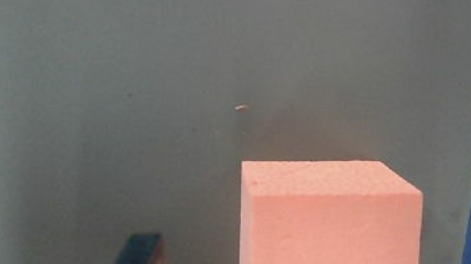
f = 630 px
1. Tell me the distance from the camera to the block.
8.0 in
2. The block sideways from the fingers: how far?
0.2 in left
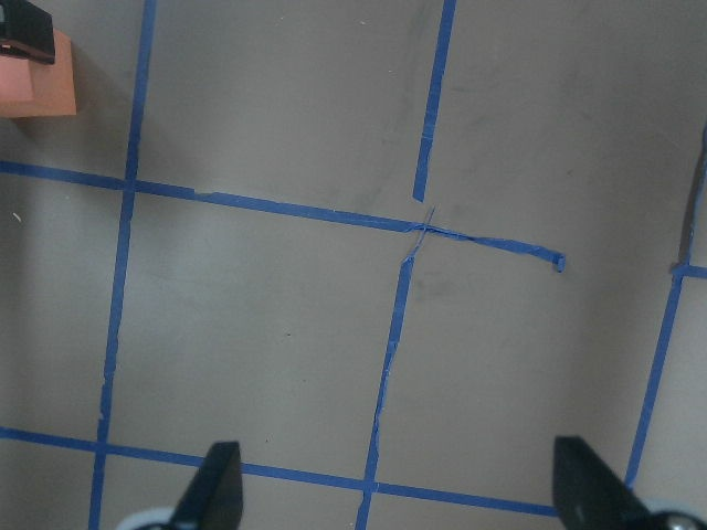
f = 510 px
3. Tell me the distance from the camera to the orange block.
14.3 in
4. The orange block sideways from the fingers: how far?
9.5 in left
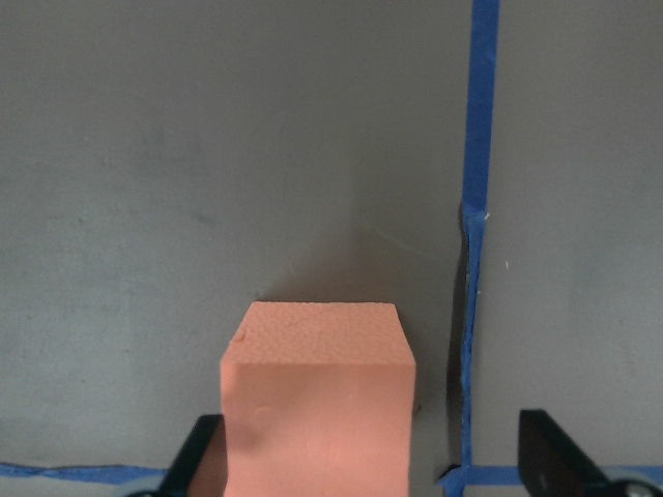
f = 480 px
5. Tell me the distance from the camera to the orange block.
5.5 in
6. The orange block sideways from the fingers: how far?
0.6 in left
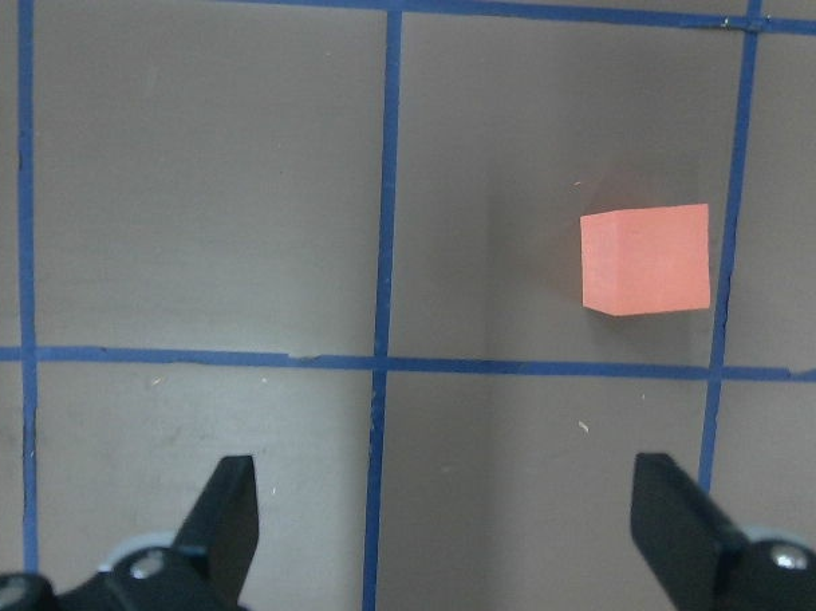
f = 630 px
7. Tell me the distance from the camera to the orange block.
14.9 in
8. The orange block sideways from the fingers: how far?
5.2 in right
